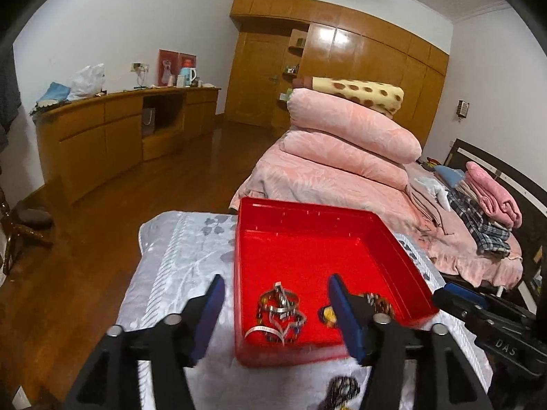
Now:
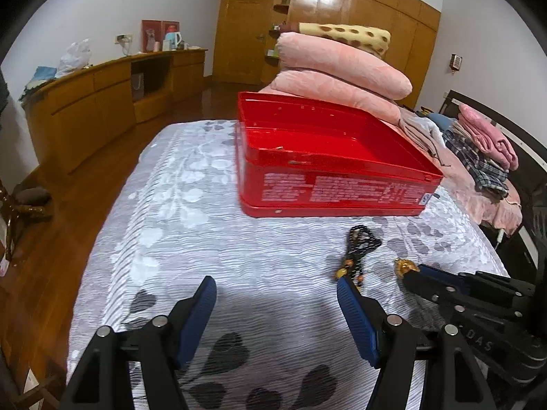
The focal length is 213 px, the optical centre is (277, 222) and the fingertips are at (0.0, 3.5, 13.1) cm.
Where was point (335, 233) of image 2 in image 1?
[319, 381]
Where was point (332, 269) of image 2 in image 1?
out of view
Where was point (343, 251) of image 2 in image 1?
[324, 398]
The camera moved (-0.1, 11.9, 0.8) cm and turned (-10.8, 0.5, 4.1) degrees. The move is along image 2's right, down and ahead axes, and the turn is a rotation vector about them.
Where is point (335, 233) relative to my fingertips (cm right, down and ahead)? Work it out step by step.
Match in image 1: (319, 381)
Lens distortion: too large to triangulate
Depth by eye ≈ 19.9 cm
Right of the camera ≈ 5.6 cm
Down from the camera ≈ 1.1 cm
From the fingertips = (right, down, depth) − fingertips = (5.6, 1.1, 19.9) − (0.0, 3.5, 13.1) = (5.6, -2.4, 6.8) cm
If I closed now, would that point be between the fingertips? no
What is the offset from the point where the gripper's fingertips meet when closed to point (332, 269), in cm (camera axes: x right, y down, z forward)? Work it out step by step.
Match in image 1: out of view, so can't triangulate
Depth by eye ≈ 16.8 cm
Right of the camera ≈ 4.6 cm
Down from the camera ≈ 3.9 cm
From the fingertips = (right, down, depth) − fingertips = (4.6, 3.9, 16.8) − (0.0, 3.5, 13.1) = (4.6, 0.4, 3.7) cm
If I closed now, would that point be between the fingertips? no
